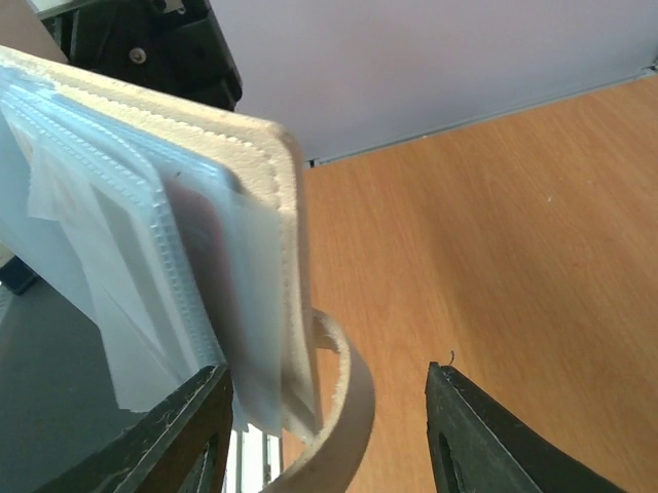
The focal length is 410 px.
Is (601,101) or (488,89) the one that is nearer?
(601,101)

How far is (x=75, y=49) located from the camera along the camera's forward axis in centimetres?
15.8

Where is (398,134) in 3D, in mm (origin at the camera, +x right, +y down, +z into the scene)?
(138, -208, 769)

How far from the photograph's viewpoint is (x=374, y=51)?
64.6 centimetres

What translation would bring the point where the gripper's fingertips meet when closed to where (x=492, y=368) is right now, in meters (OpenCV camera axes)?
(0.176, 0.098, 0.330)

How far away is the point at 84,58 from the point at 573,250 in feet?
1.709

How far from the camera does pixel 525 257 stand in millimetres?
497

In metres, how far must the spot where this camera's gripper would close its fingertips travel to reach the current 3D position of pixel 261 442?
0.391

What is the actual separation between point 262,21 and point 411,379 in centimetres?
53.4

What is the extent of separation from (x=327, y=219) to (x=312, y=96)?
8.99 inches

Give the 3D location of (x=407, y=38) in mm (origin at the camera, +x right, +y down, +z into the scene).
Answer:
(129, -324, 634)

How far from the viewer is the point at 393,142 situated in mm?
767

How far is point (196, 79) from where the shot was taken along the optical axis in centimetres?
19.9

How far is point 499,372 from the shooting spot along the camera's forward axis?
421 millimetres

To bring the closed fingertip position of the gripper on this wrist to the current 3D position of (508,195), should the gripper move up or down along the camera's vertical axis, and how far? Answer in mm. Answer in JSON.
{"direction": "up", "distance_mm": 101}

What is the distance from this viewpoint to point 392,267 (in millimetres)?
537

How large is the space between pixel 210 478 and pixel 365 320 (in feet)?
1.388

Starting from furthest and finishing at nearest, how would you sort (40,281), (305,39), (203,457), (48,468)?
(40,281) > (305,39) > (48,468) > (203,457)

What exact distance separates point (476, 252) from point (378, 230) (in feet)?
0.450

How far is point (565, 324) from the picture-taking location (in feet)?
1.426

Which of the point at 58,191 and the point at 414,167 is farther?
the point at 414,167

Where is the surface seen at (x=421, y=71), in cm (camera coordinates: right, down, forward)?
(16.0, -29.1, 67.9)

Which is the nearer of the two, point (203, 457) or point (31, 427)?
point (203, 457)

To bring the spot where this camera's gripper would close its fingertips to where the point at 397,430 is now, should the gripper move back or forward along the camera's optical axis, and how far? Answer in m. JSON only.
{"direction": "forward", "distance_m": 0.314}

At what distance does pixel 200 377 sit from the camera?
84 mm

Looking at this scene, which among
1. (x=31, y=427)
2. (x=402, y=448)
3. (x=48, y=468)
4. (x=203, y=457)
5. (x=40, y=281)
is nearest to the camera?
(x=203, y=457)

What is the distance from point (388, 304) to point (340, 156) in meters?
0.377
